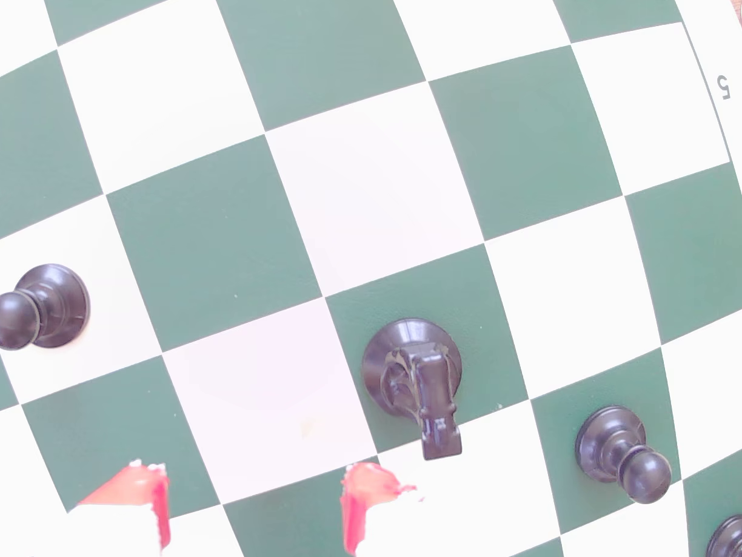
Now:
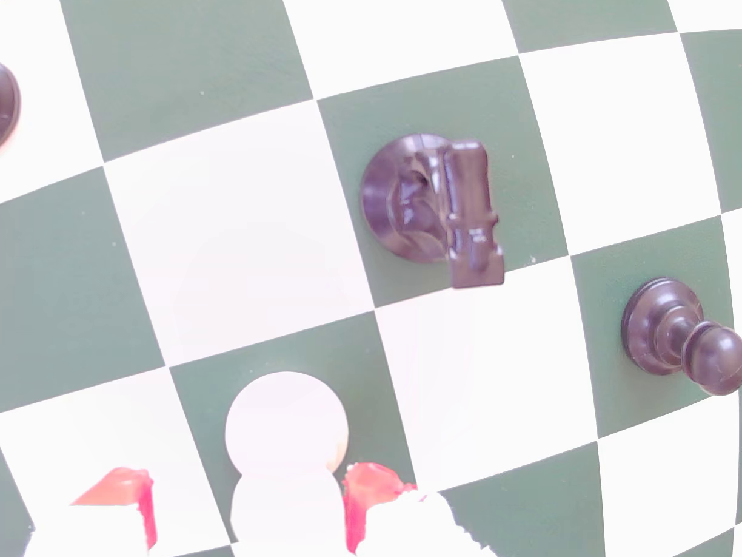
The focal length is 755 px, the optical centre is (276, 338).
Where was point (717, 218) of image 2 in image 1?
[658, 350]
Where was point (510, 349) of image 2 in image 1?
[484, 475]
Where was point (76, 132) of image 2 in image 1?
[138, 328]
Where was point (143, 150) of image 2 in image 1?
[193, 342]
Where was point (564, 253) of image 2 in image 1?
[525, 398]
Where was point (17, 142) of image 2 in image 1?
[90, 335]
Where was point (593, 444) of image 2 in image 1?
[557, 539]
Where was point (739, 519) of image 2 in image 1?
out of view
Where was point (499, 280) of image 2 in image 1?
[458, 451]
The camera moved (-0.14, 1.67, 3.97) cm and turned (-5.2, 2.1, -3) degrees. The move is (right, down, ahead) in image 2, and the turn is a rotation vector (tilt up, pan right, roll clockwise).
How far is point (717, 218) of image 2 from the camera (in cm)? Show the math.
Match in image 1: (658, 350)
Lens distortion: too large to triangulate
Depth ≈ 12.1 cm
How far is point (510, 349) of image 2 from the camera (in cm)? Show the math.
Match in image 1: (484, 475)
Lens distortion: too large to triangulate
Depth ≈ 12.8 cm
